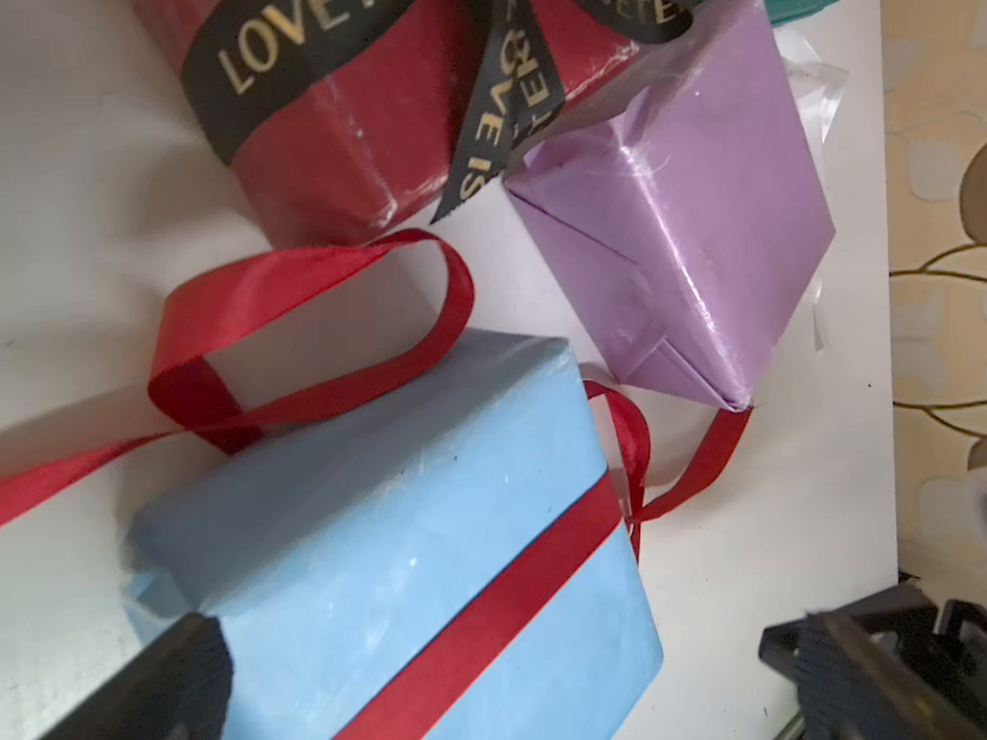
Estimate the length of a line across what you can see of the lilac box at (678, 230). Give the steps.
Actual size ≈ 14.3 cm
Endpoints: (567, 295), (810, 154)
Size in pixels = √((810 − 567)² + (295 − 154)²) = 281 px
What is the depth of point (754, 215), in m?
0.268
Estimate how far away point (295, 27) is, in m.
0.136
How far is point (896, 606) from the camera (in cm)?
28.1
